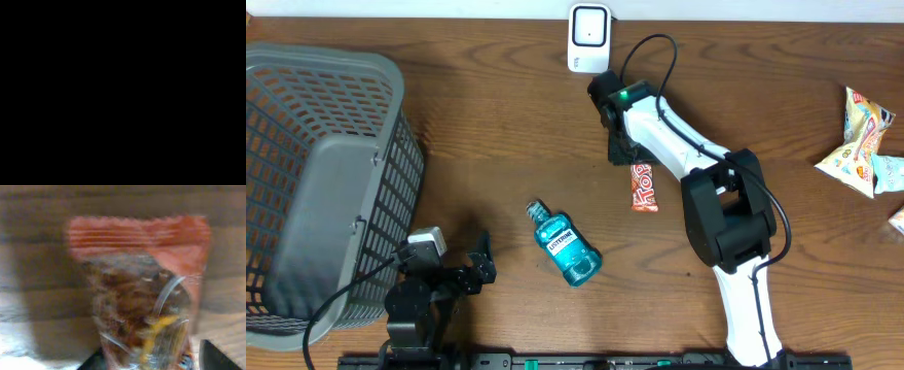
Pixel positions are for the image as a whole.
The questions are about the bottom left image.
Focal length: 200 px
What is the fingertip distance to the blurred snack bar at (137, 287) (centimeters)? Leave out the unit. 4.0
